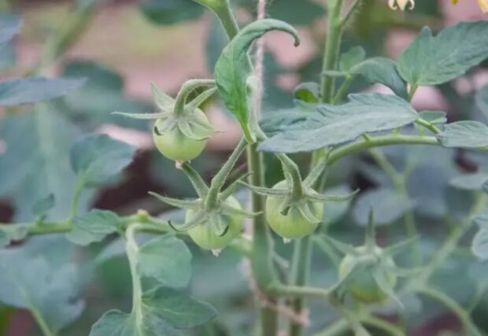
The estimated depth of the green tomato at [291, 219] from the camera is 19.2 in.
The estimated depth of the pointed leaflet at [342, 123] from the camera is 18.0 in.
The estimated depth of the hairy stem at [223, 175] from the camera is 19.0 in.
